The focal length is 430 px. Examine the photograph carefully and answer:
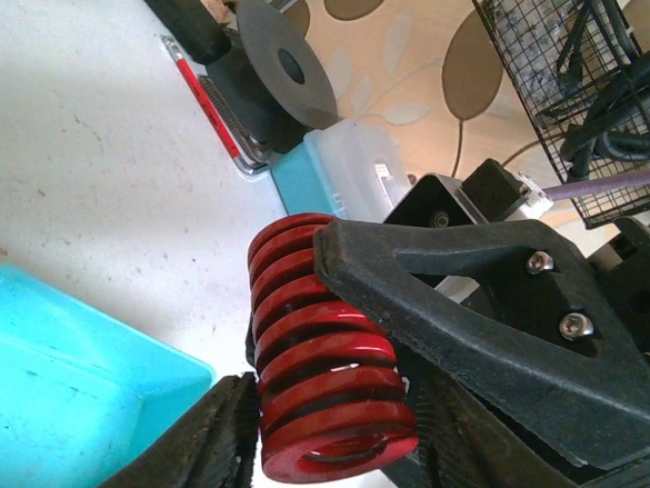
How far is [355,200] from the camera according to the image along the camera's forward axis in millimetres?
510

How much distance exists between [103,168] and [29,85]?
81 mm

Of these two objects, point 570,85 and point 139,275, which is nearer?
point 139,275

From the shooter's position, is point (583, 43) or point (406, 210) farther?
point (583, 43)

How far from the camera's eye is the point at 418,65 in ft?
1.973

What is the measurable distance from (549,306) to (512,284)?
0.012m

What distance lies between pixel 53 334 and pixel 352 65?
1.794 feet

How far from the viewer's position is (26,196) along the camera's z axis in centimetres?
31.6

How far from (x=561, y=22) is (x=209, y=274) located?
415mm

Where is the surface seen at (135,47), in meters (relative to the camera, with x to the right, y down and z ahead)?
(-0.202, -0.209, 0.465)

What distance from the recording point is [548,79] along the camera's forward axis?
422 mm

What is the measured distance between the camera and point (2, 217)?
29.8 cm

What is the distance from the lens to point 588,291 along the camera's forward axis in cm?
11.0

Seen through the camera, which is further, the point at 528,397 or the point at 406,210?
the point at 406,210

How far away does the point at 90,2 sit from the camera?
43.9 centimetres

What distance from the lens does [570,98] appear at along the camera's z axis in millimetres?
416

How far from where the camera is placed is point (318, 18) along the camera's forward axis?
67.6cm

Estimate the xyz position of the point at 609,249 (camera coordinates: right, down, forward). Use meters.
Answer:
(0.087, 0.002, 0.129)

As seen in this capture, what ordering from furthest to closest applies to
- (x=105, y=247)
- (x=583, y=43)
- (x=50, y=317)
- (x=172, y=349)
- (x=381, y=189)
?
(x=381, y=189) → (x=583, y=43) → (x=105, y=247) → (x=172, y=349) → (x=50, y=317)

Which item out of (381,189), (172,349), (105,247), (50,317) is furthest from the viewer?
(381,189)

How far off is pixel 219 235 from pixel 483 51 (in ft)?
1.339

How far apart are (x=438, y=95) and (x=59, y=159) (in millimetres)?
461

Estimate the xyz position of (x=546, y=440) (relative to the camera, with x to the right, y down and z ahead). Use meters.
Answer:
(0.049, 0.044, 0.093)
